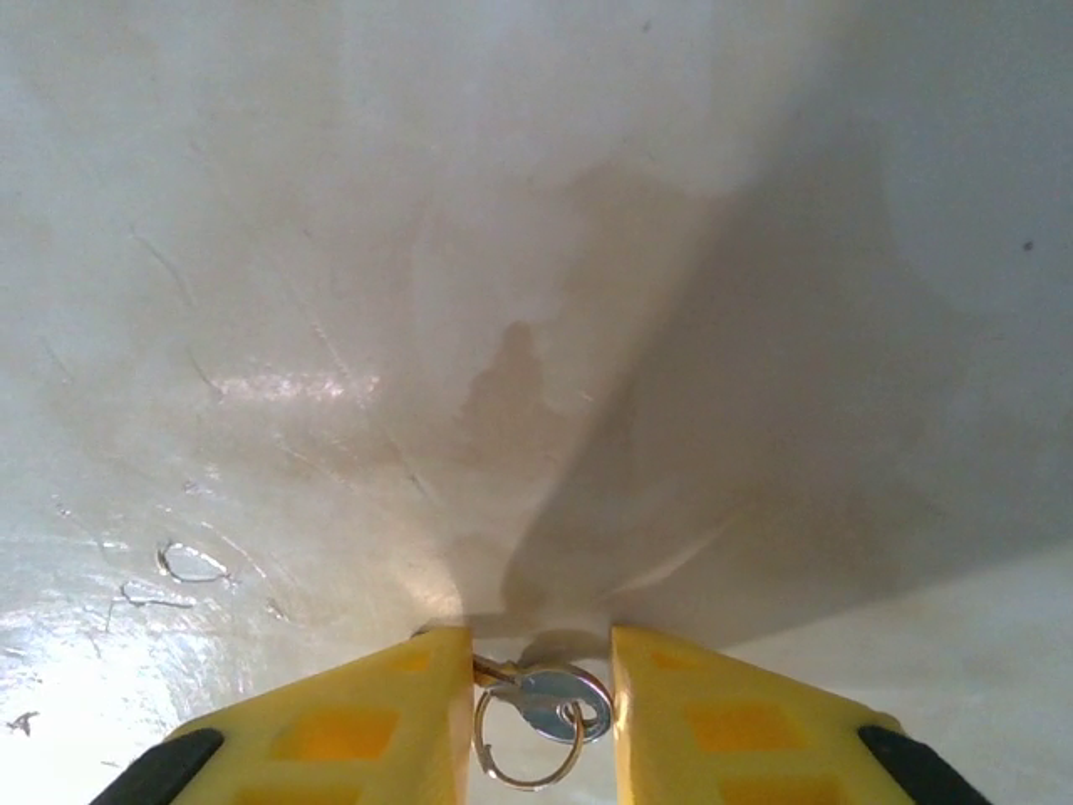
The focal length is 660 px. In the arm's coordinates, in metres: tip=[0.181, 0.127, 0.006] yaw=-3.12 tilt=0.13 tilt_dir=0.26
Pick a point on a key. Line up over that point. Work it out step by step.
Key: pixel (545, 695)
Going straight down, the gripper lands at: (541, 658)
Offset right in the picture ~ 0.001 m
Offset up in the picture ~ -0.005 m
Picture right, in the arm's axes = (cos(yaw), sin(yaw)) = (cos(-3.12), sin(-3.12)) = (-1.000, -0.022)
Picture up, in the arm's axes = (-sin(yaw), cos(yaw)) = (0.022, -1.000)
Move = offset right * picture right + offset up * picture up = 0.001 * (-1.000, -0.022) + (-0.005) * (0.022, -1.000) = (-0.001, 0.005) m
New position = tip + move = (0.181, 0.127) + (-0.001, 0.005) = (0.180, 0.132) m
Distance to move = sqrt((-0.001)**2 + 0.005**2) = 0.005 m
Lined up before moving (within 0.02 m)? 0.005 < 0.02, so yes
